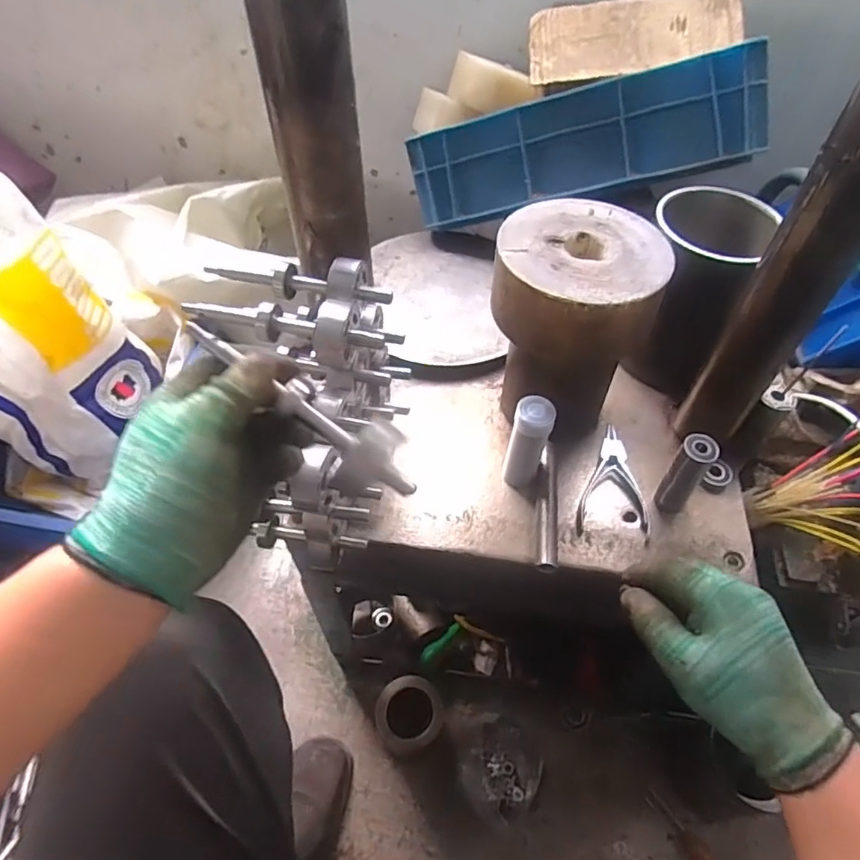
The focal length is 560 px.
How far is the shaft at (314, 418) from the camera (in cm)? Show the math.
Endpoints: (189, 321), (415, 492)
True size ≈ 16.9 cm
Size in pixels = √((415 − 189)² + (492 − 321)²) = 283 px
Depth = focal length × true size / size in pixels = 560 × 16.9 / 283 = 33.4 cm
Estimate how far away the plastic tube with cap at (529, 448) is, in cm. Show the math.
Endpoints: (539, 395), (519, 489)
True size ≈ 9.5 cm
Size in pixels = √((539 − 519)² + (489 − 395)²) = 96 px
Depth = focal length × true size / size in pixels = 560 × 9.5 / 96 = 55.4 cm
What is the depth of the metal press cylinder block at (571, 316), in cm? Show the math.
Endpoints: (579, 198), (579, 436)
True size ≈ 23.4 cm
Size in pixels = 436 − 198 = 238 px
Depth = focal length × true size / size in pixels = 560 × 23.4 / 238 = 55.1 cm
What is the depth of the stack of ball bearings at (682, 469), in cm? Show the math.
Endpoints: (710, 436), (658, 510)
True size ≈ 8.8 cm
Size in pixels = √((710 − 658)² + (510 − 436)²) = 90 px
Depth = focal length × true size / size in pixels = 560 × 8.8 / 90 = 54.8 cm
